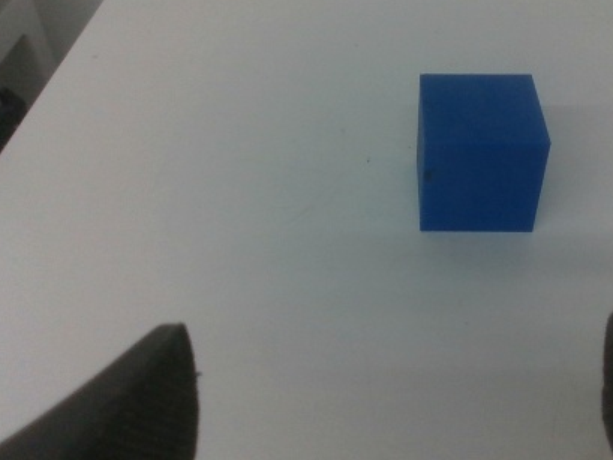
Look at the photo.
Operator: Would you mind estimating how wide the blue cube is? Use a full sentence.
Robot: For the blue cube, the width is 4.9cm.
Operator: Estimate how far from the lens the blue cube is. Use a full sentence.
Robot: The range from the camera to the blue cube is 25.7cm.
